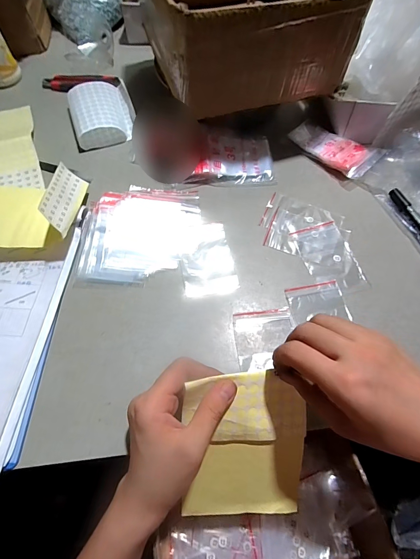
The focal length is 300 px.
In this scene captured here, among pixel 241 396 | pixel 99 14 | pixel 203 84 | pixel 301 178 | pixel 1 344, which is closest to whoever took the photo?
pixel 241 396

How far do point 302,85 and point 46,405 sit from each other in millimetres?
507

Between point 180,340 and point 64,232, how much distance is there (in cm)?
18.9

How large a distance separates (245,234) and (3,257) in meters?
0.322

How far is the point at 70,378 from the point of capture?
0.325 metres

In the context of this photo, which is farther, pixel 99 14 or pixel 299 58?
pixel 99 14

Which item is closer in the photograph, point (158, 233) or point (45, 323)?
point (45, 323)

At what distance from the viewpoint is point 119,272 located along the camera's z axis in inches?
15.12

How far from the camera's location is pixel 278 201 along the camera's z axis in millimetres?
448

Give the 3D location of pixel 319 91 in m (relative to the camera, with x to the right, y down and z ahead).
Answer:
(0.159, -0.274, 0.438)

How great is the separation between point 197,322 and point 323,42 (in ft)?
1.242

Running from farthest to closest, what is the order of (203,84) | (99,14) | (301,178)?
(99,14) > (301,178) > (203,84)

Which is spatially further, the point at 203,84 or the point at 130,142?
the point at 130,142

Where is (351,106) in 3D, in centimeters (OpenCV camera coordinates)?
(21.6, -26.4, 46.1)

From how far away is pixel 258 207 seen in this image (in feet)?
1.453

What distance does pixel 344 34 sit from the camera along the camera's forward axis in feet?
1.231

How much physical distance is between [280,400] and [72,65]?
0.716 meters

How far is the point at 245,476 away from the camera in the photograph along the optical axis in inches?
12.34

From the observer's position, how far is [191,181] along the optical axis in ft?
1.490

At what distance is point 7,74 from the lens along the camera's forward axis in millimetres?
556

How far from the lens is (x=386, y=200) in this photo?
0.449 meters

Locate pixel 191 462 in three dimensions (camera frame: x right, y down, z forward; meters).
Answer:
(-0.014, 0.141, 0.232)

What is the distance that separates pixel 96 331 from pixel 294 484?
27.4 centimetres
